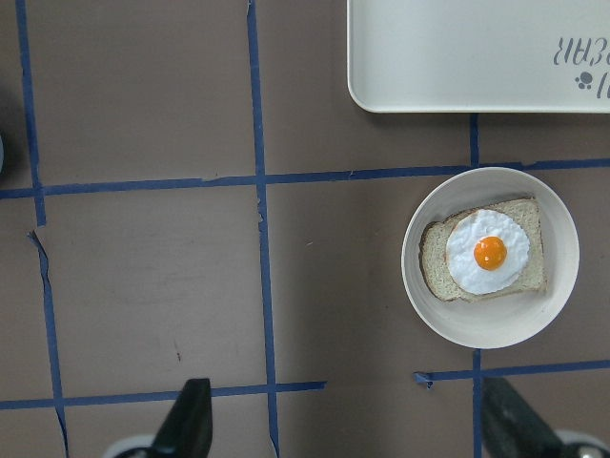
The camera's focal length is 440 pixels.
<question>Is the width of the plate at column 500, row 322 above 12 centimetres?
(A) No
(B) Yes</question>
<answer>B</answer>
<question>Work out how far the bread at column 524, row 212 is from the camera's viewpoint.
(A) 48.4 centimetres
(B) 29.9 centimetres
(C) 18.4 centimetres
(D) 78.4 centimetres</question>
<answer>A</answer>
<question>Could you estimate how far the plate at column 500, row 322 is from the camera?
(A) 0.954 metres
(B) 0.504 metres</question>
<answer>B</answer>
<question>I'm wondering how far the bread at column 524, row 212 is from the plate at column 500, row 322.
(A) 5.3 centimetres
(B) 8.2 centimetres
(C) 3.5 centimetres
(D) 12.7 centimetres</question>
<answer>D</answer>
